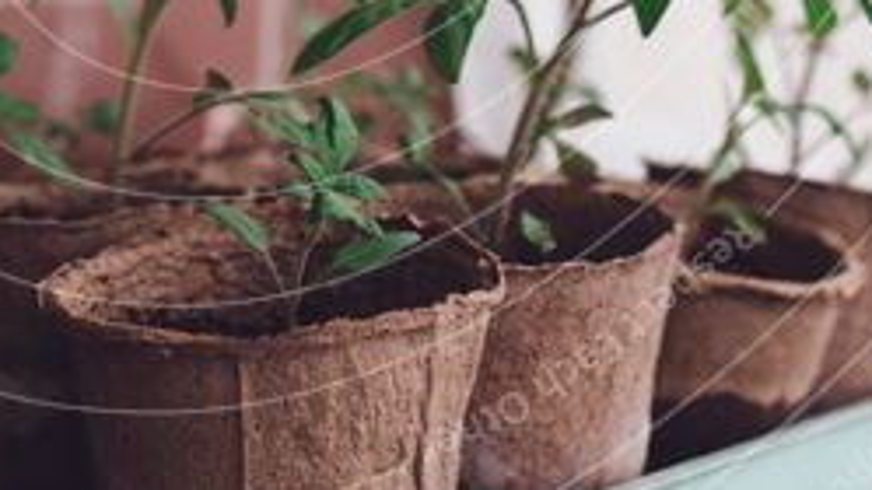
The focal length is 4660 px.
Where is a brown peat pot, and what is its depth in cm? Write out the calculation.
Position in the image: (278, 393)
Edges: (75, 369), (464, 421)
Size in the image = √((464 - 75)² + (421 - 369)²) = 392 px
Physical size ≈ 8.7 cm
Depth = focal length × physical size / size in the image = 4660 × 8.7 / 392 = 103.4 cm
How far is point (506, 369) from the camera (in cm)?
109.2
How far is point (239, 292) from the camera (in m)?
1.092
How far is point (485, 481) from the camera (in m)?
1.097
